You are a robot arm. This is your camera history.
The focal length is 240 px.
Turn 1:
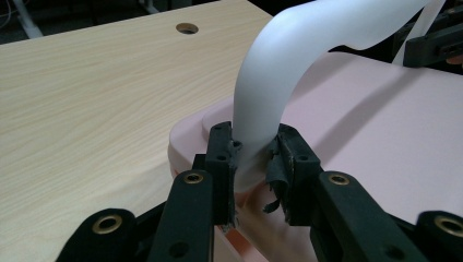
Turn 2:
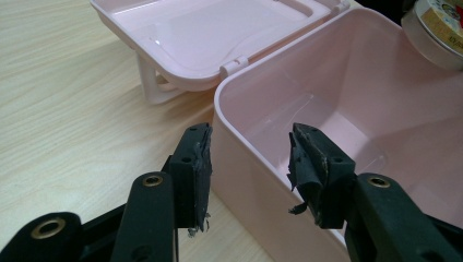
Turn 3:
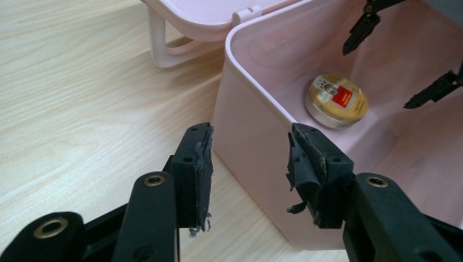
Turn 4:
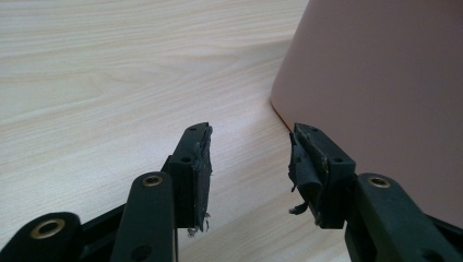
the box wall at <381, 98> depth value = 11.2 centimetres
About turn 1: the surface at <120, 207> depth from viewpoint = 26.6 centimetres
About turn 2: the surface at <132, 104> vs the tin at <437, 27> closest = the tin at <437, 27>
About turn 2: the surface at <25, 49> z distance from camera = 29.0 centimetres
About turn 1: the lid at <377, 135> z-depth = 14.0 centimetres
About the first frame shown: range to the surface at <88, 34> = 45.4 centimetres
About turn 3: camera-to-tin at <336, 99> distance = 27.6 centimetres
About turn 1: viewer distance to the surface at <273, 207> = 9.1 centimetres
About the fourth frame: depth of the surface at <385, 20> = 9.9 centimetres
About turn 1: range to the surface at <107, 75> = 39.1 centimetres
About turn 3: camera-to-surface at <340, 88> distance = 28.6 centimetres
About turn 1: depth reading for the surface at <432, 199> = 9.3 centimetres
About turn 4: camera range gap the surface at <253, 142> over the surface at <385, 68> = 7.3 centimetres
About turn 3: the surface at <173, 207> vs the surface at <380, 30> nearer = the surface at <173, 207>
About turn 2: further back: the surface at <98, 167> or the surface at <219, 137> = the surface at <98, 167>
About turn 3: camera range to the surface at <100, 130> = 23.1 centimetres
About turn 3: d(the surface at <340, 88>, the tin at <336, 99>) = 2.1 centimetres
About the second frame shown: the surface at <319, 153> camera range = 8.2 centimetres
